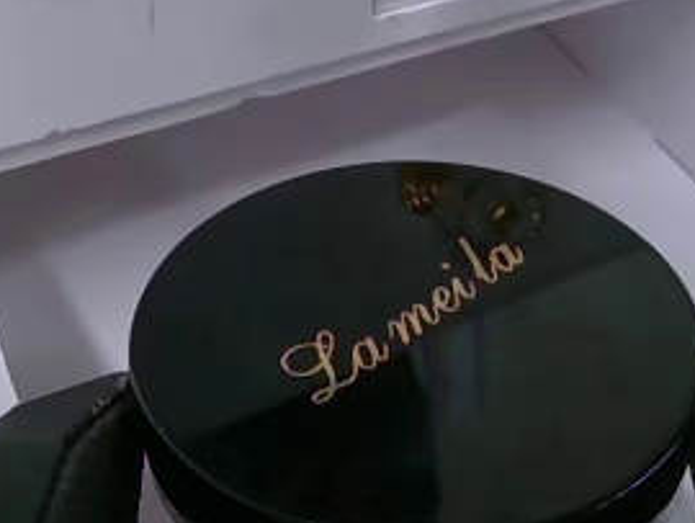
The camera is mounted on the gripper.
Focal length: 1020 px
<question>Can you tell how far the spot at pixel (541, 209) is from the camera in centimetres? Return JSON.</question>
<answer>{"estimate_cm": 10}</answer>
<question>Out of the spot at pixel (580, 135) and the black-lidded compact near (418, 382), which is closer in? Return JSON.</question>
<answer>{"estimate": "black-lidded compact near (418, 382)"}</answer>
